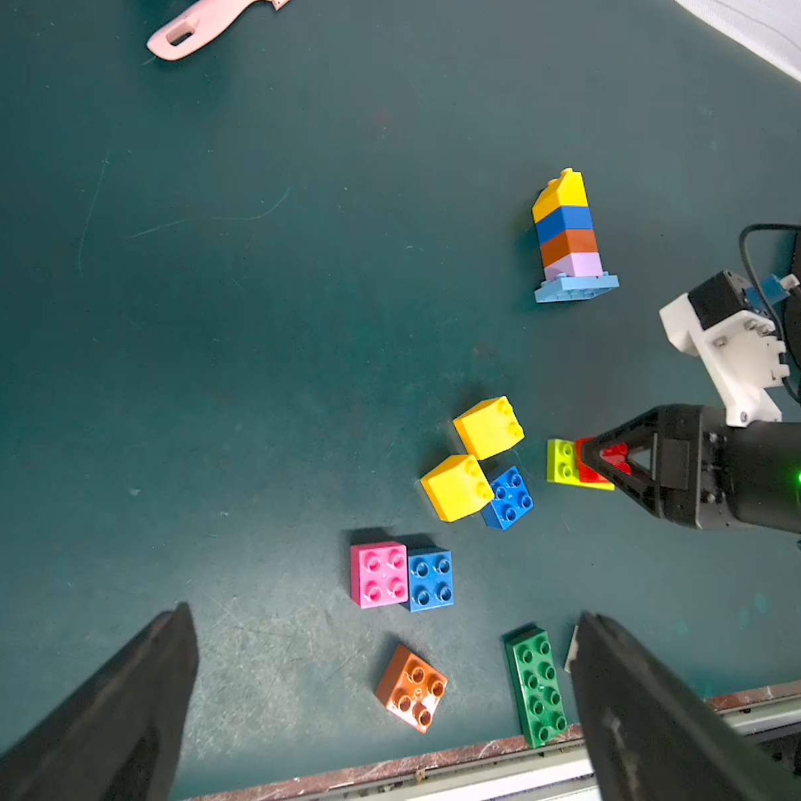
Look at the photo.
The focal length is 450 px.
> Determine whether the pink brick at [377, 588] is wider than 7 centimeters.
No
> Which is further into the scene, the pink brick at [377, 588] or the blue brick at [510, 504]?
The blue brick
